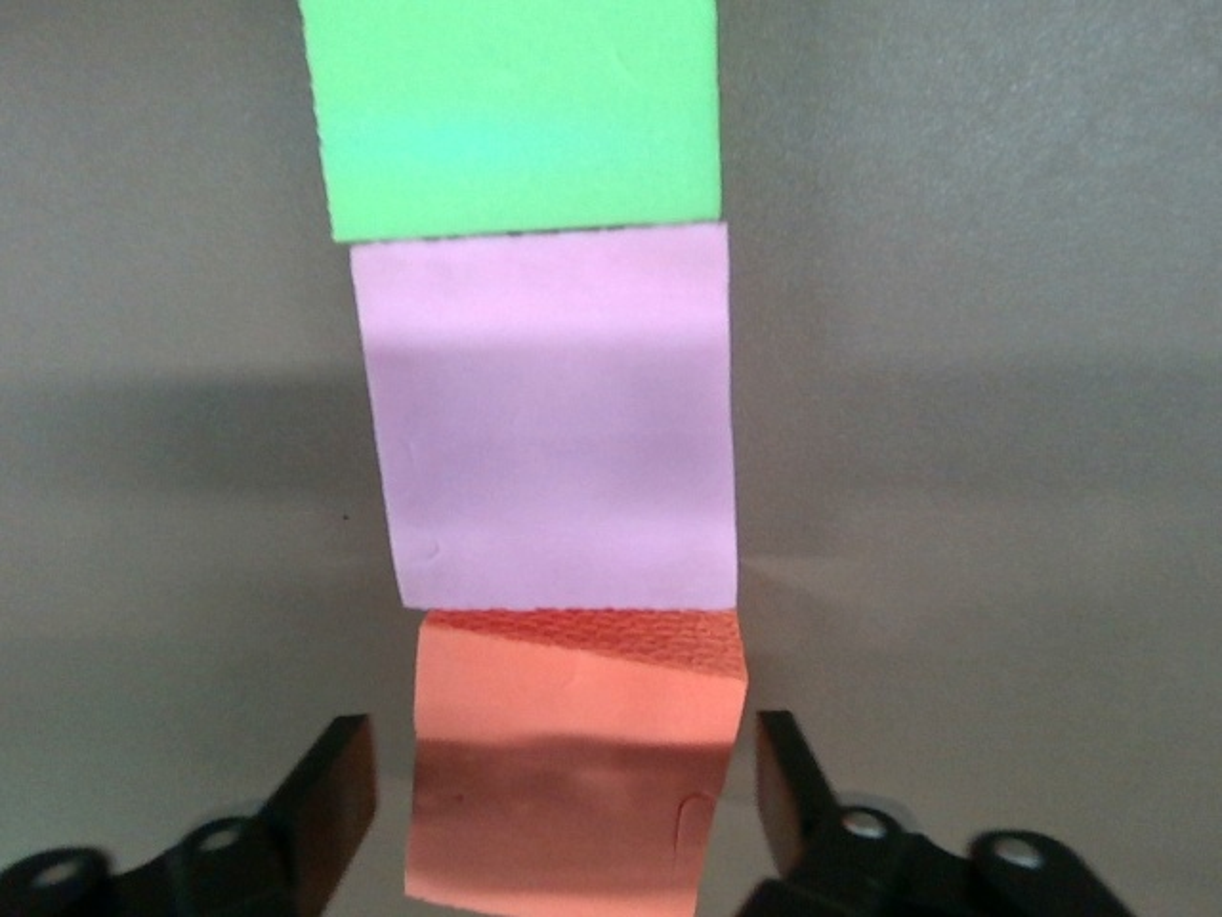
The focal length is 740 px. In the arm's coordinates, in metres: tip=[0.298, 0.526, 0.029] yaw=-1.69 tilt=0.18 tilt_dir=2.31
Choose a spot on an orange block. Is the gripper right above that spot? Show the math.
Orange block: at (575, 730)
Going straight down, the gripper lands at: (567, 730)
Error right in the picture ≈ 0.005 m
Error up in the picture ≈ 0.015 m
Picture right, in the arm's axes = (cos(yaw), sin(yaw)) = (cos(-1.69), sin(-1.69)) = (-0.119, -0.993)
Picture up, in the arm's axes = (-sin(yaw), cos(yaw)) = (0.993, -0.119)
Move = error right · picture right + error up · picture up = 0.005 · (-0.119, -0.993) + 0.015 · (0.993, -0.119) = (0.014, -0.007) m
Goal = tip + move = (0.298, 0.526) + (0.014, -0.007) = (0.312, 0.519) m
Distance to move = √(0.014² + (-0.007)²) = 0.016 m
Lined up (within 0.02 m)? 0.016 < 0.02, so yes
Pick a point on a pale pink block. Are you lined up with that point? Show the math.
Pale pink block: at (548, 371)
Going straight down, the gripper lands at: (567, 730)
Error right in the picture ≈ 0.003 m
Error up in the picture ≈ 0.083 m
Picture right, in the arm's axes = (cos(yaw), sin(yaw)) = (cos(-1.69), sin(-1.69)) = (-0.119, -0.993)
Picture up, in the arm's axes = (-sin(yaw), cos(yaw)) = (0.993, -0.119)
Move = error right · picture right + error up · picture up = 0.003 · (-0.119, -0.993) + 0.083 · (0.993, -0.119) = (0.082, -0.013) m
Goal = tip + move = (0.298, 0.526) + (0.082, -0.013) = (0.380, 0.513) m
Distance to move = √(0.082² + (-0.013)²) = 0.083 m
Lined up (within 0.02 m)? 0.083 ≥ 0.02, so no
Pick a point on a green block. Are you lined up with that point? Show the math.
Green block: at (478, 115)
Going straight down, the gripper lands at: (567, 730)
Error right in the picture ≈ -0.005 m
Error up in the picture ≈ 0.120 m
Picture right, in the arm's axes = (cos(yaw), sin(yaw)) = (cos(-1.69), sin(-1.69)) = (-0.119, -0.993)
Picture up, in the arm's axes = (-sin(yaw), cos(yaw)) = (0.993, -0.119)
Move = error right · picture right + error up · picture up = -0.005 · (-0.119, -0.993) + 0.120 · (0.993, -0.119) = (0.120, -0.009) m
Goal = tip + move = (0.298, 0.526) + (0.120, -0.009) = (0.418, 0.517) m
Distance to move = √(0.120² + (-0.009)²) = 0.120 m
Lined up (within 0.02 m)? 0.120 ≥ 0.02, so no
